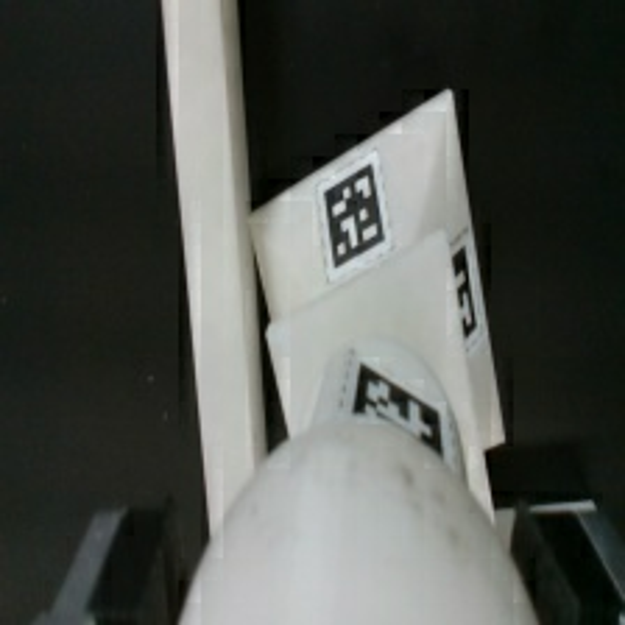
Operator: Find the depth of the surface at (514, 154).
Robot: 18.6 cm
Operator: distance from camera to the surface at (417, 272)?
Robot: 13.6 cm
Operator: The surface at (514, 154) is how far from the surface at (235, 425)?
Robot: 13.2 cm
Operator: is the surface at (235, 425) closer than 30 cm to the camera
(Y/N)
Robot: Y
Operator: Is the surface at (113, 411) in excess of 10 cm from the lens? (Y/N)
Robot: Y
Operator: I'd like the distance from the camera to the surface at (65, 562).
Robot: 22.5 cm
